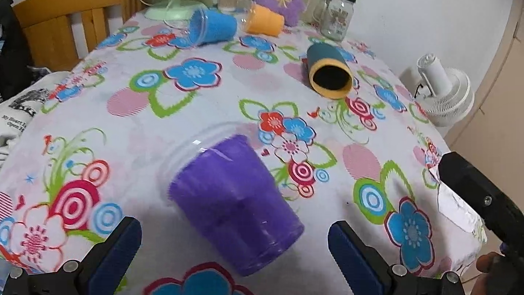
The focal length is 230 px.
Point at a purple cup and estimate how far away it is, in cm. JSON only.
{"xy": [235, 203], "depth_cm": 11.8}
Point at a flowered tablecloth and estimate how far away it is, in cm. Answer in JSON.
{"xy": [158, 126], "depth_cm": 23.1}
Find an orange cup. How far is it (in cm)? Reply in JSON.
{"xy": [264, 21], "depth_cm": 40.9}
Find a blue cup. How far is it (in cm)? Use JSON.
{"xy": [211, 27], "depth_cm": 33.9}
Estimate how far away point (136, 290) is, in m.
0.127
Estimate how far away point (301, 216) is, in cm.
18.3
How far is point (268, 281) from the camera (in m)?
0.144
